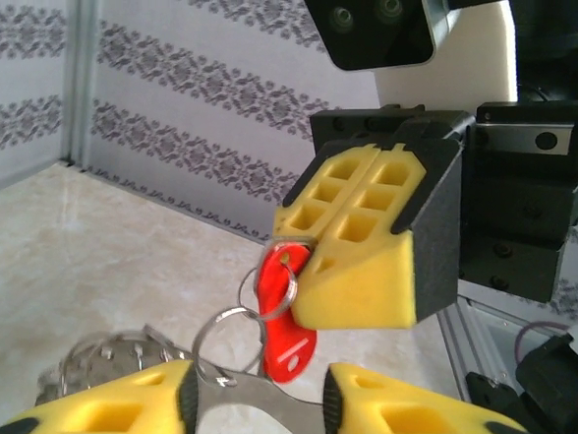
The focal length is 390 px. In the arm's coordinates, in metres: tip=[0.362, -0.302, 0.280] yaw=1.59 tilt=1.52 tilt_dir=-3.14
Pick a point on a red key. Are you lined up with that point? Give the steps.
Red key: pixel (291, 343)
Going straight down, the gripper lands: below the picture
Offset right in the picture ≈ 0.013 m
Offset up in the picture ≈ 0.025 m
Picture right, in the arm's axes = (cos(yaw), sin(yaw)) = (cos(1.59), sin(1.59)) = (-0.019, 1.000)
Picture up, in the arm's axes = (-sin(yaw), cos(yaw)) = (-1.000, -0.019)
Move = offset right · picture right + offset up · picture up = 0.013 · (-0.019, 1.000) + 0.025 · (-1.000, -0.019) = (-0.025, 0.013) m
Target = tip + move = (0.362, -0.302) + (-0.025, 0.013) = (0.337, -0.289) m
Distance to move = √((-0.025)² + 0.013²) = 0.028 m
Lined up (within 0.02 m)? 0.028 ≥ 0.02, so no
